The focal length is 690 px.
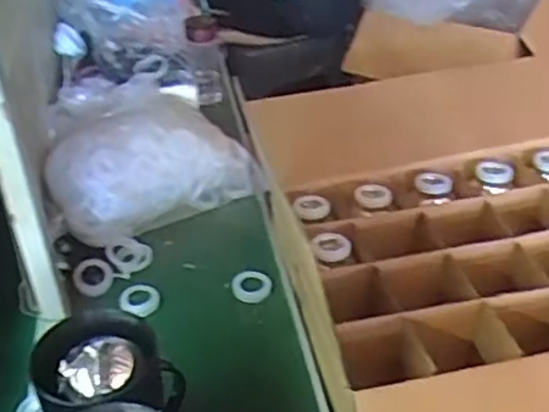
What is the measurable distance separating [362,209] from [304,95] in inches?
14.45

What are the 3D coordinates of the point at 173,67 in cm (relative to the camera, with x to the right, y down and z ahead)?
(-15.6, -21.4, 106.6)

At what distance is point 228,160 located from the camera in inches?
43.06

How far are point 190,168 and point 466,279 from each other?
0.442 meters

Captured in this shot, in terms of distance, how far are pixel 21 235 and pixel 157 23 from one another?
0.470 meters

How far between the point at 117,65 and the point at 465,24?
1.097 metres

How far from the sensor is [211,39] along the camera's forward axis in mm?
1231

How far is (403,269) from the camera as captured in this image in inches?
38.01

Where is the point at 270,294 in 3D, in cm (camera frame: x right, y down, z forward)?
(-0.5, 12.7, 99.3)

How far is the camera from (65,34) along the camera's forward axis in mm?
1107

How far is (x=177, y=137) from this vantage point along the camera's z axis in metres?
1.015

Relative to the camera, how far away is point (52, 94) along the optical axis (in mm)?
1043

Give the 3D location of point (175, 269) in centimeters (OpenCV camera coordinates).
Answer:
(-14.4, 9.3, 101.0)

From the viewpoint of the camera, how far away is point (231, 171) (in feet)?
3.624

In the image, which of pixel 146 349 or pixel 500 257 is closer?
pixel 146 349

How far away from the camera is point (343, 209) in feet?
3.572

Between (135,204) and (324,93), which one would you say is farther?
(324,93)

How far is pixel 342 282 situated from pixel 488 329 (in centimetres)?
20.5

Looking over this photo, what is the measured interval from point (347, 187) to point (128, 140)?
35.5 cm

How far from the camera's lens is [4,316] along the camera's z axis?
0.960 m

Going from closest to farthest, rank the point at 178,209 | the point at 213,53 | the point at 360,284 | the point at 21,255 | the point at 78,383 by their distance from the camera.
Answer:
the point at 78,383
the point at 21,255
the point at 360,284
the point at 178,209
the point at 213,53

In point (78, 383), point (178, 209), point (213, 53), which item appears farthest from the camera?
point (213, 53)

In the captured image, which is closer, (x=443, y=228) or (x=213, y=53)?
(x=443, y=228)
